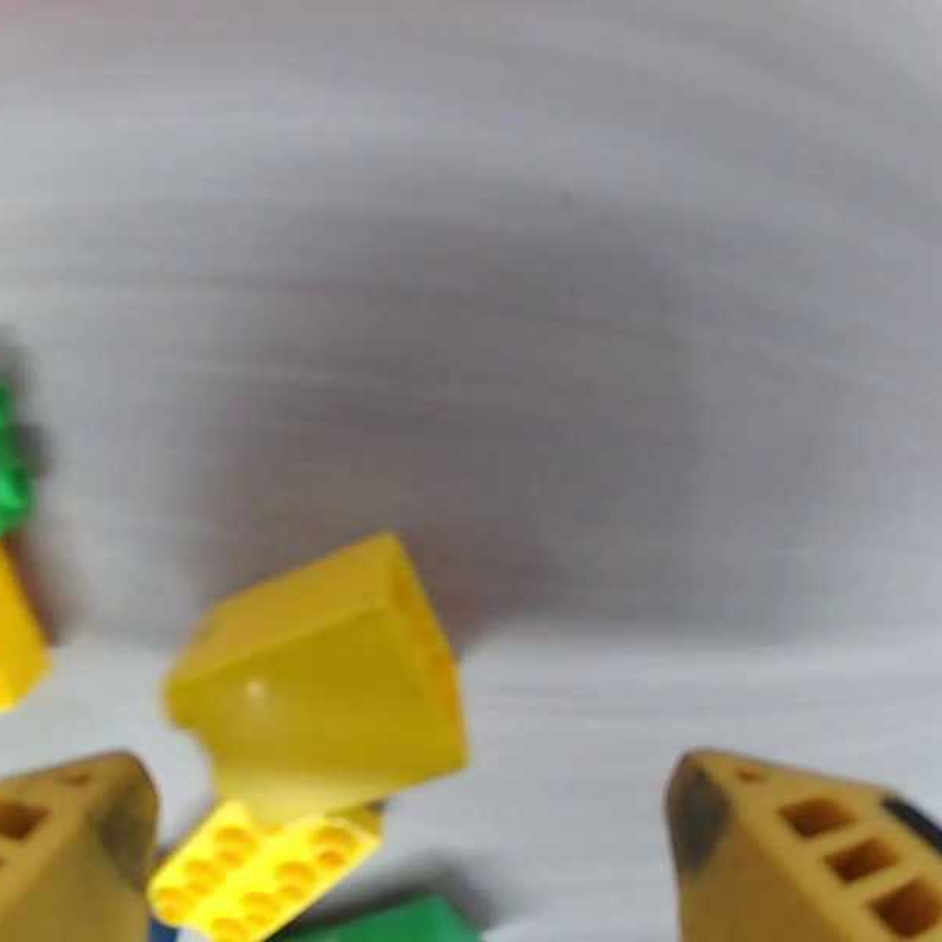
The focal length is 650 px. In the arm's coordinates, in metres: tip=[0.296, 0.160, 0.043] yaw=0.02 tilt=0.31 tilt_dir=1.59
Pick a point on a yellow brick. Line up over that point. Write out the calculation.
Yellow brick: pixel (315, 685)
Spot straight below the gripper: (432, 695)
Error right in the image ~ -0.017 m
Error up in the image ~ 0.021 m
Image right, in the arm's axes = (cos(yaw), sin(yaw)) = (cos(0.02), sin(0.02)) = (1.000, 0.020)
Image up, in the arm's axes = (-sin(yaw), cos(yaw)) = (-0.020, 1.000)
Move = error right * image right + error up * image up = -0.017 * (1.000, 0.020) + 0.021 * (-0.020, 1.000) = (-0.017, 0.021) m
Goal = tip + move = (0.296, 0.160) + (-0.017, 0.021) = (0.279, 0.181) m
Distance to move = sqrt((-0.017)**2 + 0.021**2) = 0.027 m
Lined up to begin with (within 0.02 m)? 0.027 >= 0.02, so no
